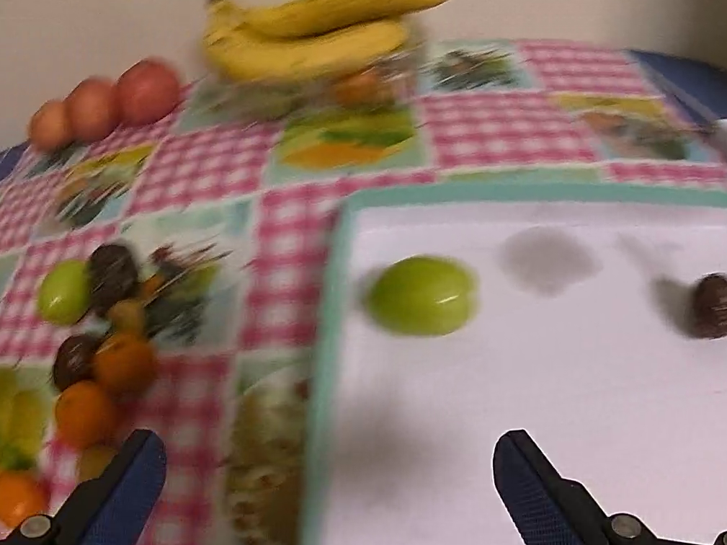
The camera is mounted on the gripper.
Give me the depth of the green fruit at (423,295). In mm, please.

Its depth is about 191 millimeters.

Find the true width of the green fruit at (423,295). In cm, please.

3.7 centimeters, roughly.

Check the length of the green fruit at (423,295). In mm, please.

Maybe 53 millimeters.

